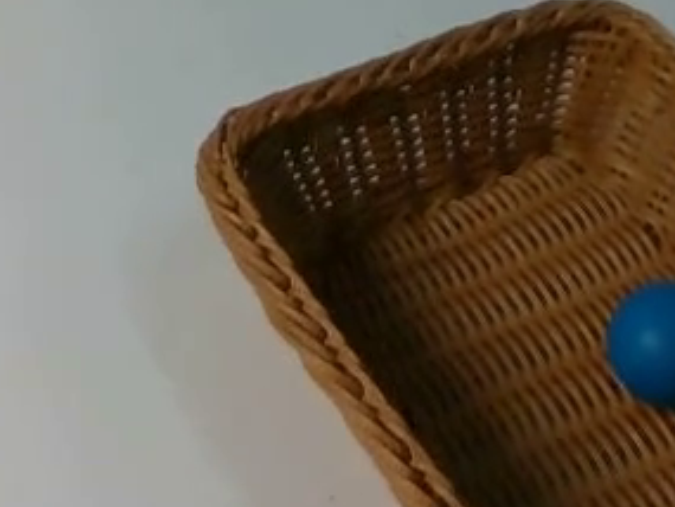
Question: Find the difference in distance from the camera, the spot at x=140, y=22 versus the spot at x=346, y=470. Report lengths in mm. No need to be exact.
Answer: about 169 millimeters

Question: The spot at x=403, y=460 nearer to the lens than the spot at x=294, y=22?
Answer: yes

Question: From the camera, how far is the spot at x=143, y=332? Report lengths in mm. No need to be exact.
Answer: about 548 millimeters

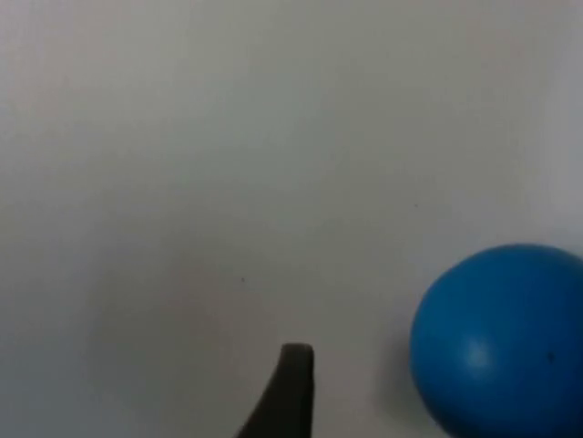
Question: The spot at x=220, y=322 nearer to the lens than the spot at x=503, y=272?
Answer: no

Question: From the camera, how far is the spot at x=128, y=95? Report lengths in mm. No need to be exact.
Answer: about 138 millimeters

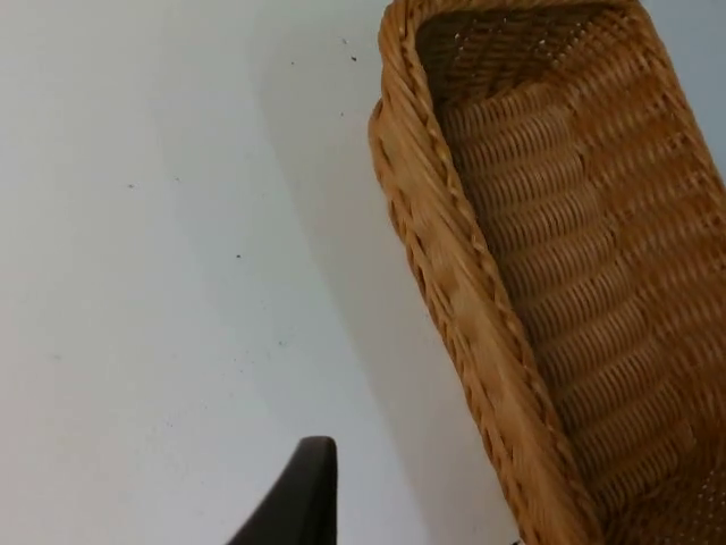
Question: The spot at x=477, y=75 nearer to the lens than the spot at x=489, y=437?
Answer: no

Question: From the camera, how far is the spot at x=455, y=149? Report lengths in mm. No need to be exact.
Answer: about 369 millimeters

